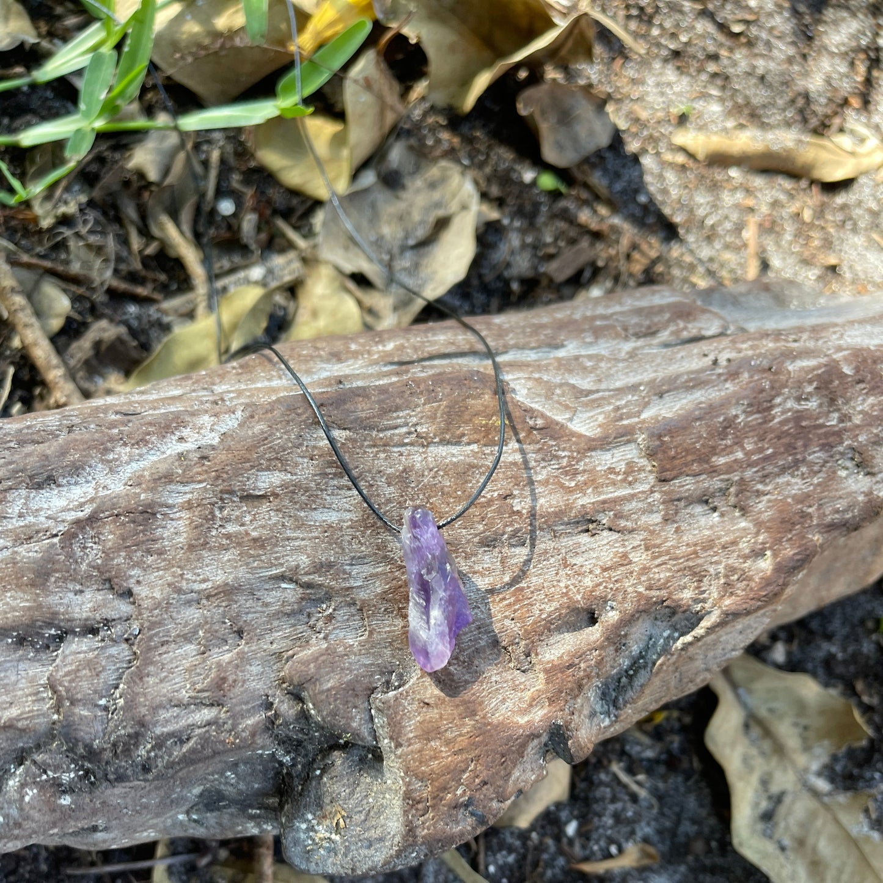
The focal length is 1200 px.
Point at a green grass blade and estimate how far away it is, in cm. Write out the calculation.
Location: (230, 116)
Opposite edges: (178, 124), (278, 108)
Span in the image = sqrt((278 - 178)**2 + (124 - 108)**2) = 101 px
True span ~ 2.5 cm
Distance = focal length * true span / span in the image = 1200 * 2.5 / 101 = 29.7 cm
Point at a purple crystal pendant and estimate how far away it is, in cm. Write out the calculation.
Location: (432, 591)
Opposite edges: (421, 509), (440, 668)
Span in the image = sqrt((440 - 421)**2 + (668 - 509)**2) = 160 px
True span ~ 3.2 cm
Distance = focal length * true span / span in the image = 1200 * 3.2 / 160 = 24.0 cm
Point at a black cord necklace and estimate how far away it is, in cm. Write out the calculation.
Location: (420, 525)
Opposite edges: (288, 0), (446, 662)
Span in the image = sqrt((446 - 288)**2 + (662 - 0)**2) = 681 px
True span ~ 13.8 cm
Distance = focal length * true span / span in the image = 1200 * 13.8 / 681 = 24.3 cm
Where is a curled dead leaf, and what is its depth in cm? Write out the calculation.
Location: (406, 228)
Opposite edges: (369, 281), (456, 164)
Span in the image = sqrt((456 - 369)**2 + (281 - 164)**2) = 146 px
True span ~ 4.0 cm
Distance = focal length * true span / span in the image = 1200 * 4.0 / 146 = 32.9 cm
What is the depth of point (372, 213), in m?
0.33
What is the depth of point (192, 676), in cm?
23.8
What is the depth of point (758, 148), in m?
0.35
